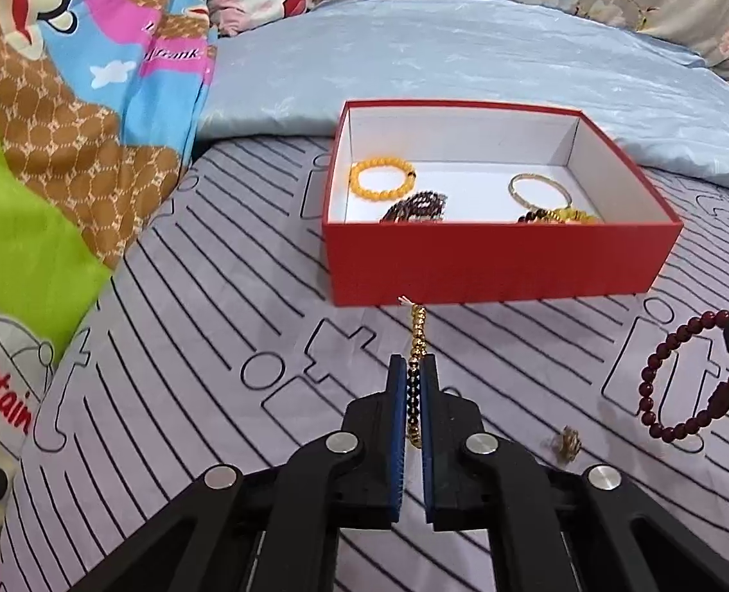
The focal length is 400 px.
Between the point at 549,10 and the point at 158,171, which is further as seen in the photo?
the point at 549,10

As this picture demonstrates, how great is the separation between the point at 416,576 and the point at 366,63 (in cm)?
55.7

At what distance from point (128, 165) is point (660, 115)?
697mm

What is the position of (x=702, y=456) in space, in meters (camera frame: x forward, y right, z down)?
(0.154, 0.192, 0.102)

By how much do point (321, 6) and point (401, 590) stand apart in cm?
116.3

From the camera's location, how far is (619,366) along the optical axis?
202mm

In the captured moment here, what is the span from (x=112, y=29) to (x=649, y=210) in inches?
26.29

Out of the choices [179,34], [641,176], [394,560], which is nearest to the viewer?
[394,560]

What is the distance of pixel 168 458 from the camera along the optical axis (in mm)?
183

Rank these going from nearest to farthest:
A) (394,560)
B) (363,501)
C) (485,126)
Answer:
(363,501) → (394,560) → (485,126)

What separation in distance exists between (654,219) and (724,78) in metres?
1.177

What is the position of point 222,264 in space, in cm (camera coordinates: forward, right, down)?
(27.7, -10.5, -2.1)

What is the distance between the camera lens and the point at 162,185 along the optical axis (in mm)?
363

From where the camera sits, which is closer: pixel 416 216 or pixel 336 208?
pixel 336 208

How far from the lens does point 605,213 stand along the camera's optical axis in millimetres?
293

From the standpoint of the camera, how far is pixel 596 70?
1.696 feet

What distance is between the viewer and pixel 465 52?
1.743 ft

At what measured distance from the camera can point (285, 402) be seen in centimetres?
20.6

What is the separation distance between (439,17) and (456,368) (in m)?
0.863

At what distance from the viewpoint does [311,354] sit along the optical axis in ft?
0.744

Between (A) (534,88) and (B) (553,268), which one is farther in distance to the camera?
(A) (534,88)

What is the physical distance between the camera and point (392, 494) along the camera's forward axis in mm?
72

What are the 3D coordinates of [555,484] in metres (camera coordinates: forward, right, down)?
(0.068, 0.037, 0.040)
